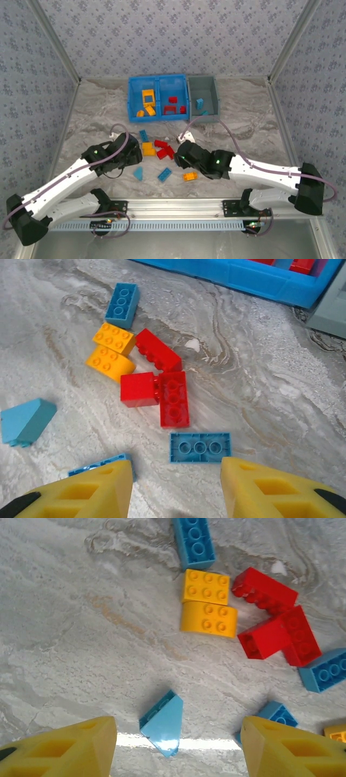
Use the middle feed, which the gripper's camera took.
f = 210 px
Input: Q: how far are the fingertips from the upside-down blue brick at column 199, row 447? Report lengths in inches. No need to be exact. Answer in a sentence.
Output: It's 5 in.
